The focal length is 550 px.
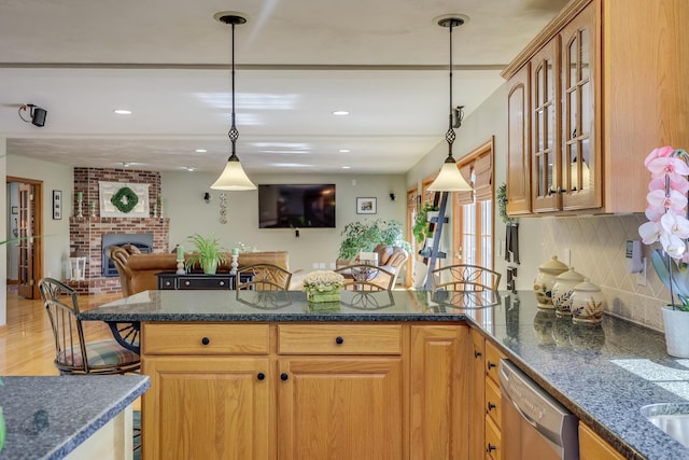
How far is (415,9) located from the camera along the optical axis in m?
2.61

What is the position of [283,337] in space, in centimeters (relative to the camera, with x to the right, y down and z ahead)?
(-26, 47, 239)

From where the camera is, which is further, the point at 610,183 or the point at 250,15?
the point at 250,15

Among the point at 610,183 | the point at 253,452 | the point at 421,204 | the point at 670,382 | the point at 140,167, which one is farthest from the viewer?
the point at 140,167

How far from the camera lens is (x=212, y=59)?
3395mm

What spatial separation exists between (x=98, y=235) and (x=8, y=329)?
12.7 feet

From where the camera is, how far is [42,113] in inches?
195

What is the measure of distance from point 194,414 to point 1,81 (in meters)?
3.14

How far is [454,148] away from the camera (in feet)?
19.1

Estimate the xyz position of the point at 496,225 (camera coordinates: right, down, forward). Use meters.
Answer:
(1.21, -0.03, 4.39)

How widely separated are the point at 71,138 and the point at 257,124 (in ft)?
7.47

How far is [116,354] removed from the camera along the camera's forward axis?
2758mm

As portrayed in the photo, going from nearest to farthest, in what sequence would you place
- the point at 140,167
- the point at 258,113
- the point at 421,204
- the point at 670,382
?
1. the point at 670,382
2. the point at 258,113
3. the point at 421,204
4. the point at 140,167

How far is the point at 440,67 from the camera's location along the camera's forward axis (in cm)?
358

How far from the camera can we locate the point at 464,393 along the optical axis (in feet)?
7.87

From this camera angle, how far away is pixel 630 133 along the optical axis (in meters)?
1.80

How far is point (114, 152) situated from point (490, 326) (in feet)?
23.9

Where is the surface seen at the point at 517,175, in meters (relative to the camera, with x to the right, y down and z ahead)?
(0.84, -0.27, 2.66)

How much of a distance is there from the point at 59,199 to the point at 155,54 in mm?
7284

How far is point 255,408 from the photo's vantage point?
2393 millimetres

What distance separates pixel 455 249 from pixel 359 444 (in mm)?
3878

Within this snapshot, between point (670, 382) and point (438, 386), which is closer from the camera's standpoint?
point (670, 382)

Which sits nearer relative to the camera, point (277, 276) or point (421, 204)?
point (277, 276)
